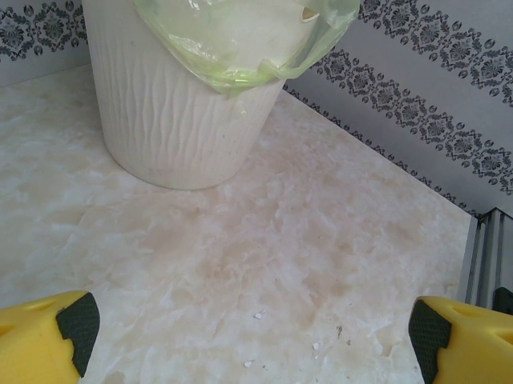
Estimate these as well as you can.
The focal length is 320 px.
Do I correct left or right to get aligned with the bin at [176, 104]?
Left.
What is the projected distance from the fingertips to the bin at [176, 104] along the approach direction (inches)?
9.8 inches.
